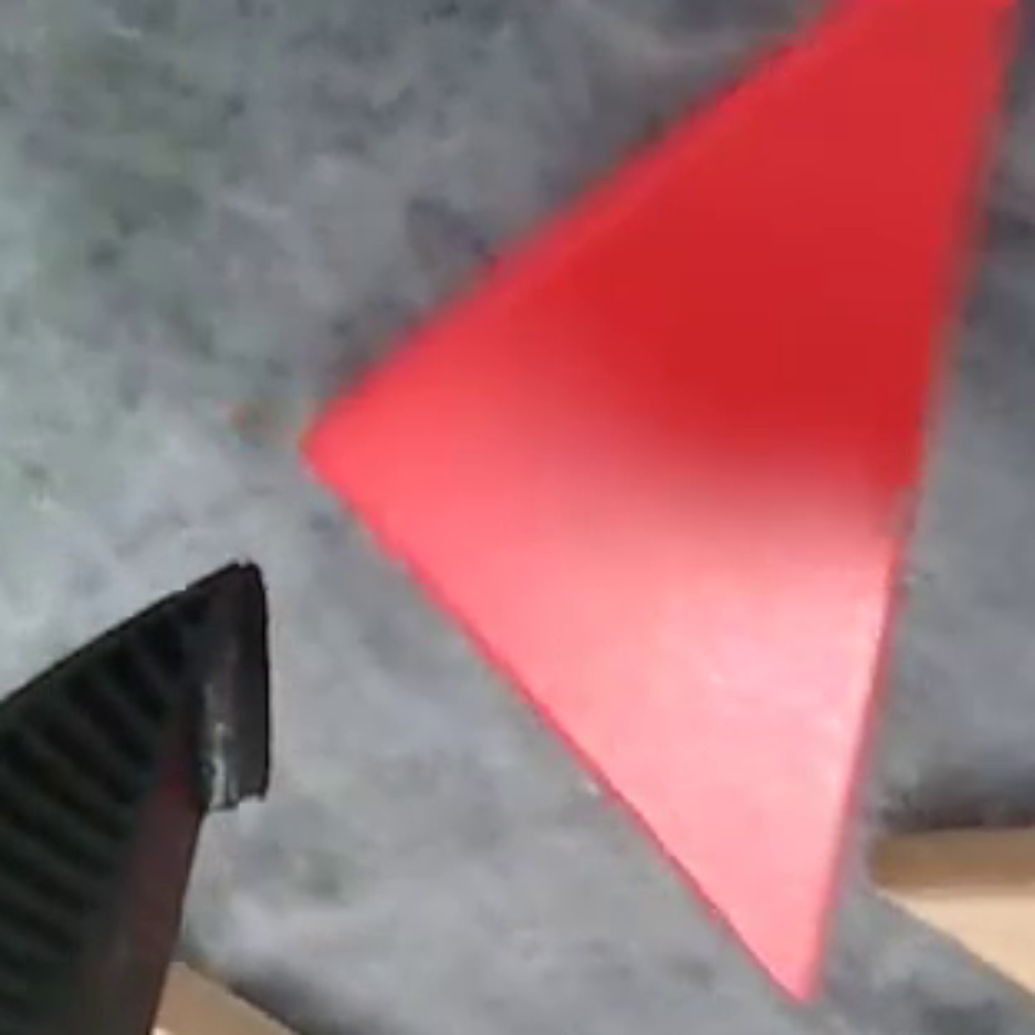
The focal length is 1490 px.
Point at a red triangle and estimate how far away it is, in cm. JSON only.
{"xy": [645, 452], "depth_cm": 11.7}
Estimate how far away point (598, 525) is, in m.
0.120
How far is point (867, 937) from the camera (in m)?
0.138
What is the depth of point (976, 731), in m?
0.129
